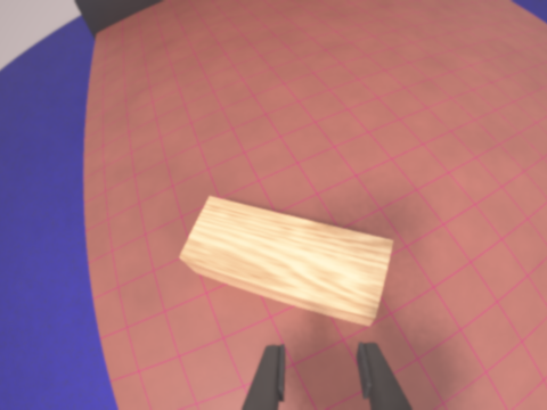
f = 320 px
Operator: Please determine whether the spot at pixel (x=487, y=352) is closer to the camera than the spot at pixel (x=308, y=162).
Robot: yes
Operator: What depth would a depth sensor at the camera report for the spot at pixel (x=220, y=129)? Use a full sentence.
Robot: From the viewpoint of this photo, the spot at pixel (x=220, y=129) is 13.1 inches away.
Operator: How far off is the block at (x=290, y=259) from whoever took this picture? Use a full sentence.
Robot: Looking through the camera, the block at (x=290, y=259) is about 8.2 inches away.
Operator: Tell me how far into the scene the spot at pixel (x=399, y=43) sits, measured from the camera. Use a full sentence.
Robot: The range from the camera to the spot at pixel (x=399, y=43) is 14.6 inches.
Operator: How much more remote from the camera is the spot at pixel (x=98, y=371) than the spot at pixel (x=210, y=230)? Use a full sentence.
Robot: With the spot at pixel (x=210, y=230) set to zero depth, the spot at pixel (x=98, y=371) sits at 27.2 inches.
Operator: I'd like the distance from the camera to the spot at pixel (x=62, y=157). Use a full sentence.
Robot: The estimated depth of the spot at pixel (x=62, y=157) from the camera is 61.7 inches.
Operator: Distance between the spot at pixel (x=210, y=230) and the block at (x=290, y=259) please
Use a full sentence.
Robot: A string stretched from the spot at pixel (x=210, y=230) to the block at (x=290, y=259) would measure 2.5 inches.
